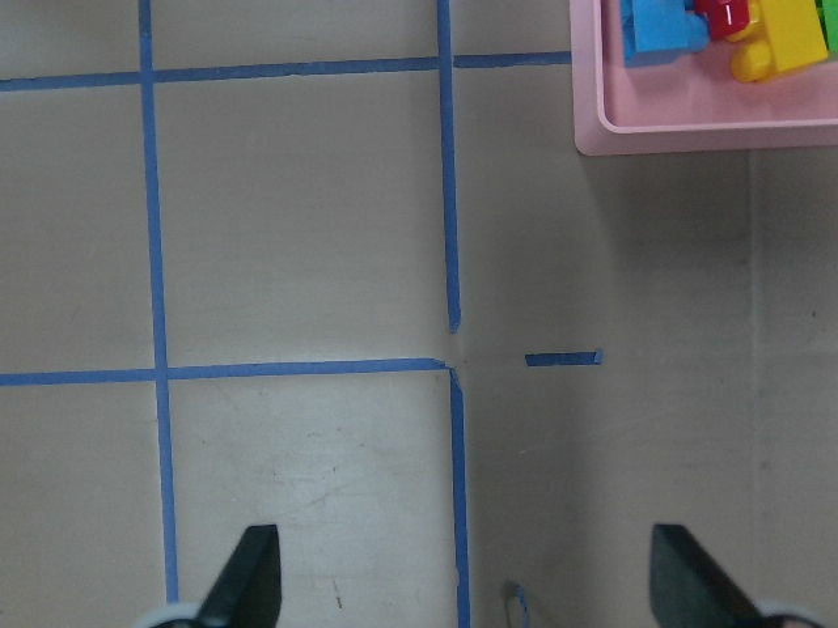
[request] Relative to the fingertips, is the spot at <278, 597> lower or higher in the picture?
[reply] lower
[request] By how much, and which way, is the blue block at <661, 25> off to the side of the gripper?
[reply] 15.9 cm right
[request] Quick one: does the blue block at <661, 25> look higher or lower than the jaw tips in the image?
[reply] higher
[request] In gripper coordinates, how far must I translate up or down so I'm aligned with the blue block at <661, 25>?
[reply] 23.6 cm up
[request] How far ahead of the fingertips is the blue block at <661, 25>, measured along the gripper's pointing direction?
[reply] 31.1 cm
